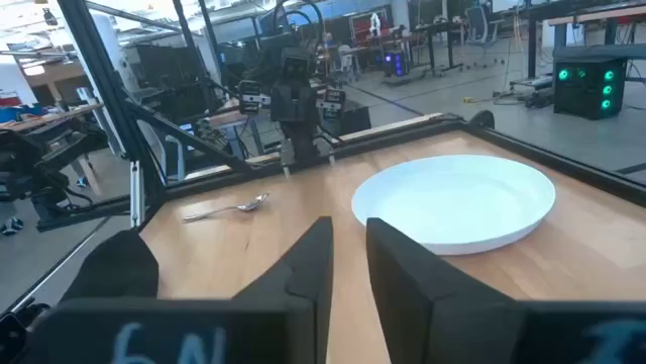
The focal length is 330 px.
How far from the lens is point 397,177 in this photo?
56.7cm

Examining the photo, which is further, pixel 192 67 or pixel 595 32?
pixel 595 32

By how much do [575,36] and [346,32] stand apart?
287.6 centimetres

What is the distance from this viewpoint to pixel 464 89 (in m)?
4.351

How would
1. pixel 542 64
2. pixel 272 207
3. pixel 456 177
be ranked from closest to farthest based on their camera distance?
pixel 456 177, pixel 272 207, pixel 542 64

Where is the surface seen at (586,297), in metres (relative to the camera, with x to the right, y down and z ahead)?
(0.230, 0.101, 0.284)

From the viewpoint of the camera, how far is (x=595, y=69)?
269.1 cm

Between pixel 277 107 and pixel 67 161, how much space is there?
52.0 cm

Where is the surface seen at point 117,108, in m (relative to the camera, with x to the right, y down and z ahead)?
(-0.420, -0.150, 0.677)

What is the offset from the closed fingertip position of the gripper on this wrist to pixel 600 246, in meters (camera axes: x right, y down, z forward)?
(0.274, 0.047, 0.225)

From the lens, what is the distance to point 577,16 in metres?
2.870

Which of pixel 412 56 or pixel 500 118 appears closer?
pixel 500 118

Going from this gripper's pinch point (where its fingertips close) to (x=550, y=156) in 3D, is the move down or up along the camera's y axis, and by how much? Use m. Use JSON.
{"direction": "up", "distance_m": 0.058}

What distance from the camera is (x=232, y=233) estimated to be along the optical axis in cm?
54.9

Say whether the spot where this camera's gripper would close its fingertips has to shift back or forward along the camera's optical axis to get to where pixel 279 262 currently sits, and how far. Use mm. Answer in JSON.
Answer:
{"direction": "back", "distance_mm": 35}

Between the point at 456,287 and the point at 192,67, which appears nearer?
the point at 456,287

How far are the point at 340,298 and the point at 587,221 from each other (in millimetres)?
294

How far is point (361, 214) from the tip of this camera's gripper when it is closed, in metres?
0.362

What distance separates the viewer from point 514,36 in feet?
15.300

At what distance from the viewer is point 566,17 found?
117.49 inches

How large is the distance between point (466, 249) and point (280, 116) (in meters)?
0.357

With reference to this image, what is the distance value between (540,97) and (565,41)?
551 millimetres

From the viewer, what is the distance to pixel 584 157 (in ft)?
7.121

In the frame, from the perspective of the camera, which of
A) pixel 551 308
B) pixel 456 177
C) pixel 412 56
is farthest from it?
pixel 412 56

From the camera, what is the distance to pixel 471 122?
721 millimetres

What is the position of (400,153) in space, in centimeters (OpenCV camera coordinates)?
(17.0, -6.1, 71.3)

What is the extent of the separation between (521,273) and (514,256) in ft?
0.091
